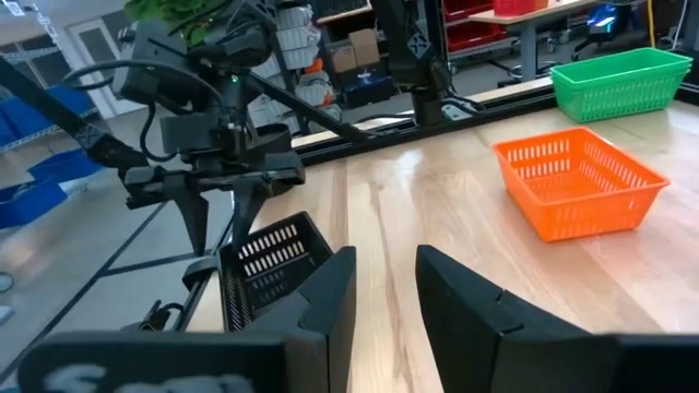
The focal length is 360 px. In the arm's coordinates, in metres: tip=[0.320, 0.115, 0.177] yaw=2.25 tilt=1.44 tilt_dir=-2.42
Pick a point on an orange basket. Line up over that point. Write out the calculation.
Orange basket: at (561, 183)
Spot straight below the gripper: below the image
Offset right in the image ≈ 0.199 m
Offset up in the image ≈ 0.302 m
Image right, in the arm's axes = (cos(yaw), sin(yaw)) = (cos(2.25), sin(2.25)) = (-0.628, 0.778)
Image up, in the arm's axes = (-sin(yaw), cos(yaw)) = (-0.778, -0.628)
Move = offset right · image right + offset up · image up = 0.199 · (-0.628, 0.778) + 0.302 · (-0.778, -0.628) = (-0.360, -0.035) m
Goal = tip + move = (0.320, 0.115) + (-0.360, -0.035) = (-0.040, 0.080) m
Length of the move = √((-0.360)² + (-0.035)²) = 0.362 m
Lined up before moving (within 0.02 m)? 0.362 ≥ 0.02, so no
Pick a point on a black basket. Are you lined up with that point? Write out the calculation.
Black basket: at (285, 250)
Spot straight below the gripper: below the image
Offset right in the image ≈ -0.142 m
Offset up in the image ≈ 0.259 m
Image right, in the arm's axes = (cos(yaw), sin(yaw)) = (cos(2.25), sin(2.25)) = (-0.628, 0.778)
Image up, in the arm's axes = (-sin(yaw), cos(yaw)) = (-0.778, -0.628)
Move = offset right · image right + offset up · image up = -0.142 · (-0.628, 0.778) + 0.259 · (-0.778, -0.628) = (-0.112, -0.273) m
Goal = tip + move = (0.320, 0.115) + (-0.112, -0.273) = (0.208, -0.158) m
Length of the move = √((-0.112)² + (-0.273)²) = 0.295 m
Lined up (within 0.02 m)? 0.295 ≥ 0.02, so no
